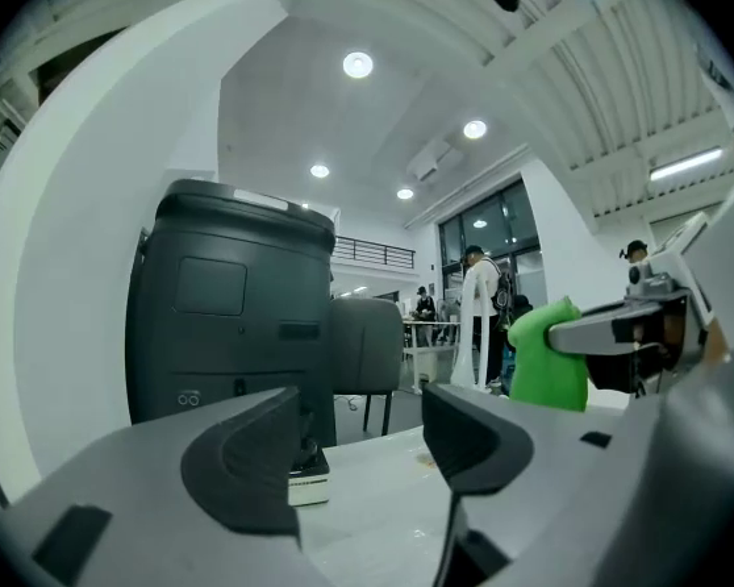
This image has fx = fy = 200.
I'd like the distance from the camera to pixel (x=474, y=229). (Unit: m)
5.21m
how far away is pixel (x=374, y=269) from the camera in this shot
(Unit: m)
6.52m
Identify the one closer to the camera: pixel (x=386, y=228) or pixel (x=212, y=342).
pixel (x=212, y=342)
